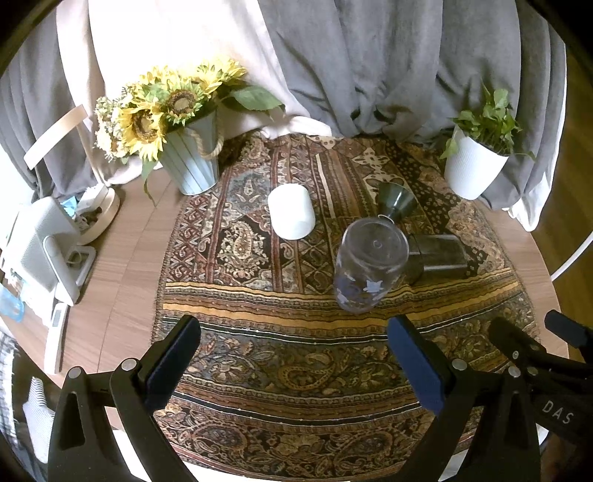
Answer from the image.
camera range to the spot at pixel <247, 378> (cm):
24.2
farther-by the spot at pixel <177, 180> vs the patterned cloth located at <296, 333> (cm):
13.1
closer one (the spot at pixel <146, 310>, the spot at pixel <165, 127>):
spot at pixel <165, 127>
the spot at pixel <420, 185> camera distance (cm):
43.9
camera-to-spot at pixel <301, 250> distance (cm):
34.8
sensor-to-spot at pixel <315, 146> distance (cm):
50.8
